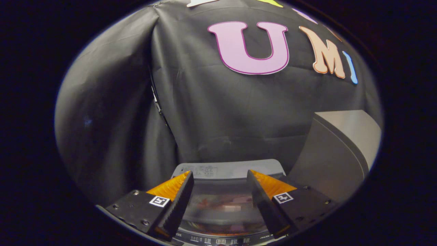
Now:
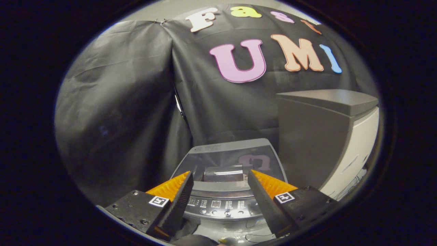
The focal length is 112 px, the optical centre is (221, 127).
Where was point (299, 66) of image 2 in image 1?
[327, 68]
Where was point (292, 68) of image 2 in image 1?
[320, 69]
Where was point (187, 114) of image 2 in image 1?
[168, 115]
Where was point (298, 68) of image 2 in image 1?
[325, 70]
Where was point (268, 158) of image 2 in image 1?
hidden
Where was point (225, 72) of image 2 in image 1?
[229, 57]
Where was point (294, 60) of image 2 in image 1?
[322, 61]
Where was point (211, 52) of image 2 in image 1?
[210, 28]
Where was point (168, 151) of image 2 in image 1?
[149, 168]
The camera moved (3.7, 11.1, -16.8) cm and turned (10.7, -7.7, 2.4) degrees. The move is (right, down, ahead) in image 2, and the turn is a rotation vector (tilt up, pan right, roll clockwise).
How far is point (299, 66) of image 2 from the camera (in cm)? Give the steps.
Match in image 1: (327, 68)
Lens distortion: too large to triangulate
Estimated depth ~ 38.6 cm
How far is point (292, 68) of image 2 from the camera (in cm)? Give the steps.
Match in image 1: (320, 69)
Lens distortion: too large to triangulate
Estimated depth ~ 40.7 cm
